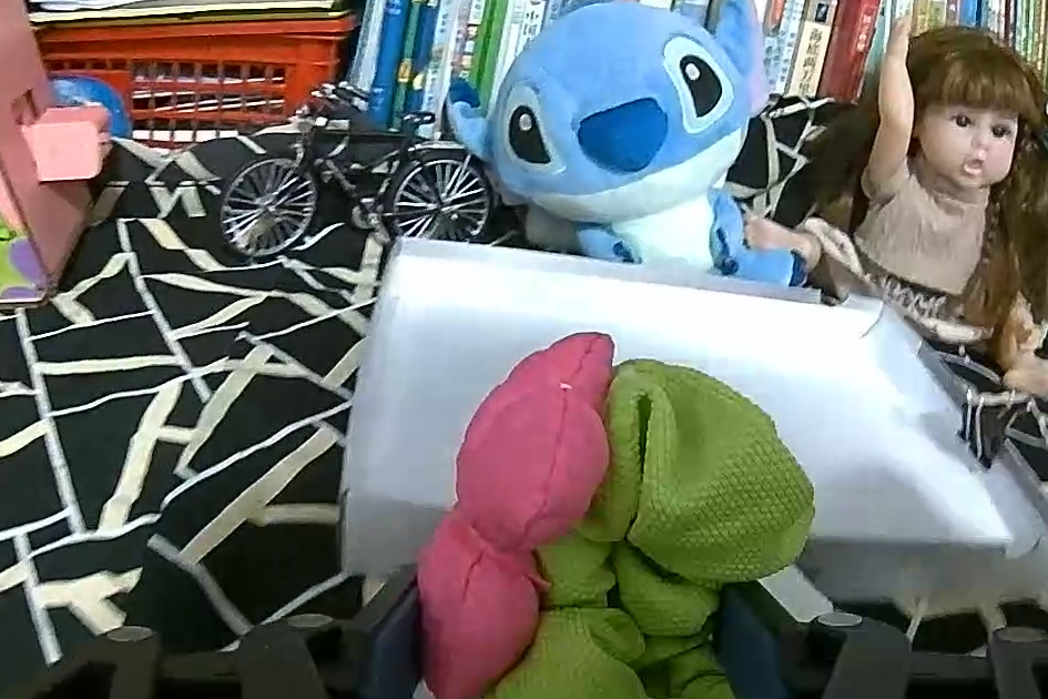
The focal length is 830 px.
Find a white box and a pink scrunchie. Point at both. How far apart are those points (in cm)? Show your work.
White box: at (427, 357), depth ≈ 39.9 cm
Pink scrunchie: at (531, 462), depth ≈ 11.8 cm
Gap across the image ≈ 7.1 cm
Depth gap = 39.9 − 11.8 = 28.1 cm
Total distance = √(gap across the image² + depth gap²) = √(7.1² + 28.1²) = 29.0 cm
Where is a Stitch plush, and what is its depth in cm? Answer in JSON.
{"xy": [618, 117], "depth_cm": 41.4}
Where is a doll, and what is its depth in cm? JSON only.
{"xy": [938, 176], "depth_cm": 51.2}
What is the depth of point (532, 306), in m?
0.456
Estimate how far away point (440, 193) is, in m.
0.509
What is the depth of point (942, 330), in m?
0.537
